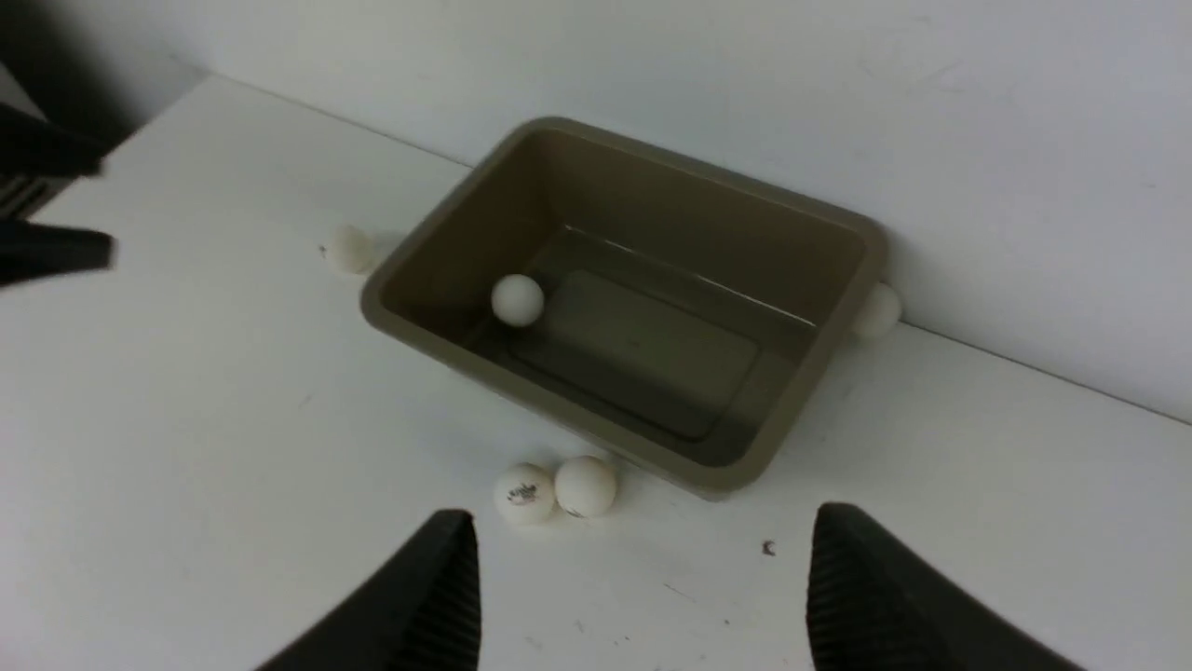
<question>If claim one is that the taupe bin @ (705, 271) is narrower than the white table tennis ball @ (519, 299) and claim two is that the taupe bin @ (705, 271) is wider than the white table tennis ball, which is accurate, claim one or claim two?</question>
<answer>claim two</answer>
<question>On a crowded shelf, which would be easier to squeeze into a gap, the white table tennis ball or the taupe bin @ (705, 271)?</question>
<answer>the white table tennis ball</answer>
